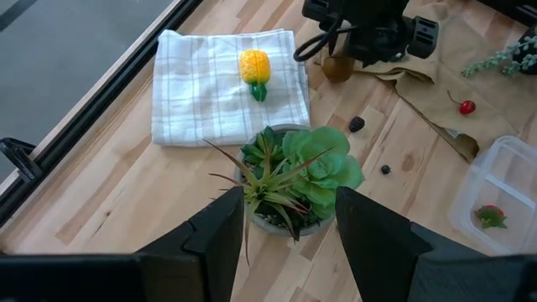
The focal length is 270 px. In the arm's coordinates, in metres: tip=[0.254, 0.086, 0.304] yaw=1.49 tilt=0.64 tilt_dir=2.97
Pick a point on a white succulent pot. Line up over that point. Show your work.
White succulent pot: pixel (278, 231)
Spot straight below the gripper: (268, 222)
Offset right in the image ≈ 0.013 m
Offset up in the image ≈ -0.008 m
Image right, in the arm's axes = (cos(yaw), sin(yaw)) = (cos(1.49), sin(1.49)) = (0.081, 0.997)
Image up, in the arm's axes = (-sin(yaw), cos(yaw)) = (-0.997, 0.081)
Move = offset right × image right + offset up × image up = 0.013 × (0.081, 0.997) + (-0.008) × (-0.997, 0.081) = (0.009, 0.012) m
New position = tip + move = (0.254, 0.086) + (0.009, 0.012) = (0.263, 0.098) m
Length of the move = √(0.009² + 0.012²) = 0.015 m
Lined up before the move (within 0.02 m)? 0.015 < 0.02, so yes
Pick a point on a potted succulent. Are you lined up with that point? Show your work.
Potted succulent: pixel (295, 164)
Spot straight below the gripper: (268, 222)
Offset right in the image ≈ 0.027 m
Offset up in the image ≈ 0.058 m
Image right, in the arm's axes = (cos(yaw), sin(yaw)) = (cos(1.49), sin(1.49)) = (0.081, 0.997)
Image up, in the arm's axes = (-sin(yaw), cos(yaw)) = (-0.997, 0.081)
Move = offset right × image right + offset up × image up = 0.027 × (0.081, 0.997) + 0.058 × (-0.997, 0.081) = (-0.056, 0.032) m
New position = tip + move = (0.254, 0.086) + (-0.056, 0.032) = (0.198, 0.118) m
Length of the move = √((-0.056)² + 0.032²) = 0.064 m
Lined up (within 0.02 m)? 0.064 ≥ 0.02, so no
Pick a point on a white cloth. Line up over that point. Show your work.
White cloth: pixel (207, 109)
Spot straight below the gripper: (268, 222)
Offset right in the image ≈ -0.092 m
Offset up in the image ≈ 0.180 m
Image right, in the arm's axes = (cos(yaw), sin(yaw)) = (cos(1.49), sin(1.49)) = (0.081, 0.997)
Image up, in the arm's axes = (-sin(yaw), cos(yaw)) = (-0.997, 0.081)
Move = offset right × image right + offset up × image up = -0.092 × (0.081, 0.997) + 0.180 × (-0.997, 0.081) = (-0.187, -0.077) m
New position = tip + move = (0.254, 0.086) + (-0.187, -0.077) = (0.067, 0.009) m
Length of the move = √((-0.187)² + (-0.077)²) = 0.202 m
Lined up before the move (within 0.02 m)? 0.202 ≥ 0.02, so no
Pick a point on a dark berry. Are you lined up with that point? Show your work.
Dark berry: pixel (357, 124)
Spot straight below the gripper: (268, 222)
Offset right in the image ≈ 0.154 m
Offset up in the image ≈ 0.164 m
Image right, in the arm's axes = (cos(yaw), sin(yaw)) = (cos(1.49), sin(1.49)) = (0.081, 0.997)
Image up, in the arm's axes = (-sin(yaw), cos(yaw)) = (-0.997, 0.081)
Move = offset right × image right + offset up × image up = 0.154 × (0.081, 0.997) + 0.164 × (-0.997, 0.081) = (-0.151, 0.167) m
New position = tip + move = (0.254, 0.086) + (-0.151, 0.167) = (0.103, 0.253) m
Length of the move = √((-0.151)² + 0.167²) = 0.225 m
Lined up (within 0.02 m)? 0.225 ≥ 0.02, so no
